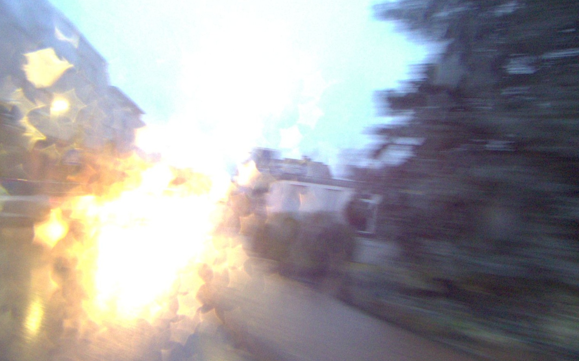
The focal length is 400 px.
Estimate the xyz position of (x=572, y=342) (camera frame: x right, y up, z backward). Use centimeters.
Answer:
(338, -189, -504)

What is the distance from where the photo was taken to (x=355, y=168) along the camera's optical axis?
8.17 m

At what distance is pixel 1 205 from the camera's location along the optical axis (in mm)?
9496

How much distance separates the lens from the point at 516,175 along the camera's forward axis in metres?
6.08

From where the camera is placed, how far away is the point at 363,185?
7752mm

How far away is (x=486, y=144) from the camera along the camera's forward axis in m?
8.38

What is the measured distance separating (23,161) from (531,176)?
23.1 meters

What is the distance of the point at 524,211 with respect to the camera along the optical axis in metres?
6.38

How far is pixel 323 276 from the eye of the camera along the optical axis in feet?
30.0

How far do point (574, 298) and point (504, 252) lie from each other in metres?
1.19

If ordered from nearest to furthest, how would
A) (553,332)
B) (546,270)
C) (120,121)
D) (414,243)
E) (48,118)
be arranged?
(553,332)
(546,270)
(414,243)
(48,118)
(120,121)

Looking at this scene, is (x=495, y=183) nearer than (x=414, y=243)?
Yes

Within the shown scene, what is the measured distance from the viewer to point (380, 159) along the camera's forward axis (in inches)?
329

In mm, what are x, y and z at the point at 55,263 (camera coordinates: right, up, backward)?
(-11755, -4001, -18914)

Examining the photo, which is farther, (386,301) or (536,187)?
(386,301)

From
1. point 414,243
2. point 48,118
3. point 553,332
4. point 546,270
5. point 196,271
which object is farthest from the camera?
point 48,118

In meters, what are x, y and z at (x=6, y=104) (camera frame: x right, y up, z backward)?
(-12.34, 3.24, -16.72)

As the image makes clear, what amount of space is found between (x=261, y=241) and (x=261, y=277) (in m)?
4.09

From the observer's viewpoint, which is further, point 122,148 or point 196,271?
point 122,148

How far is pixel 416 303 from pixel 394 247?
8.01ft

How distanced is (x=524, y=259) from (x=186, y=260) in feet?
23.9

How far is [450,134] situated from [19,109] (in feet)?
69.6

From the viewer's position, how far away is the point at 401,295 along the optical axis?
7.43m
